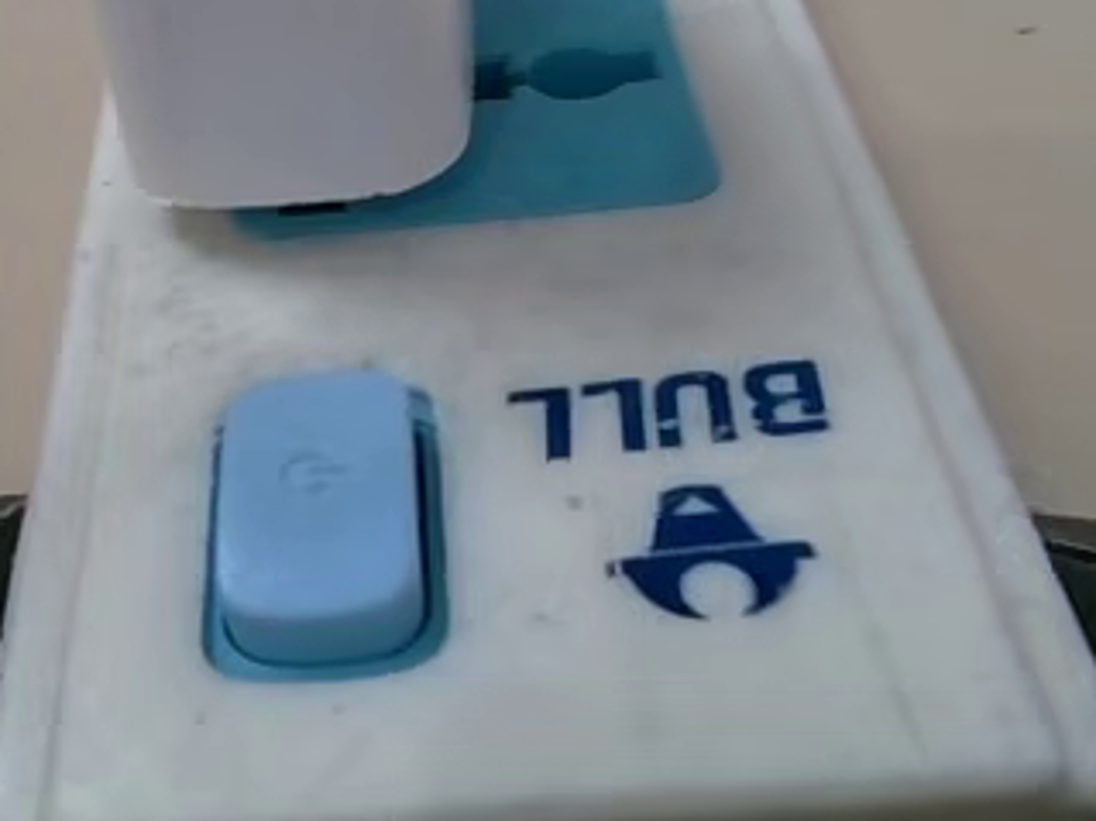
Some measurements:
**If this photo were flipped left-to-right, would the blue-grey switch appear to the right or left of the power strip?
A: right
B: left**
A

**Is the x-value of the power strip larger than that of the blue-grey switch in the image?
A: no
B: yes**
B

